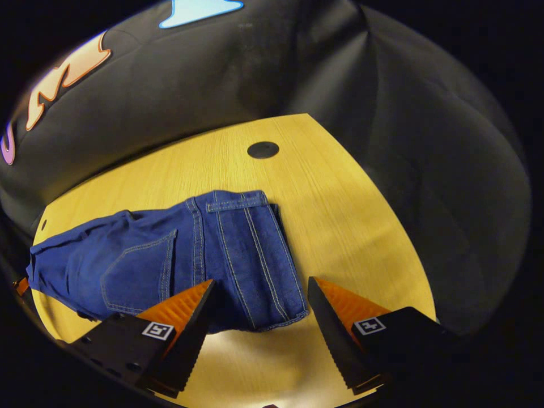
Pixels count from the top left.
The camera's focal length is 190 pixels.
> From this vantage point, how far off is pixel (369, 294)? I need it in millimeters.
Approx. 141 millimeters.
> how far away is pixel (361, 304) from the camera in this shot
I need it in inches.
Approx. 3.5 inches.
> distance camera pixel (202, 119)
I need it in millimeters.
Approx. 350 millimeters.
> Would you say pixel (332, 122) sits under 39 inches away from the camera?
Yes.
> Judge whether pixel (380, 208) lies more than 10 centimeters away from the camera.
Yes.
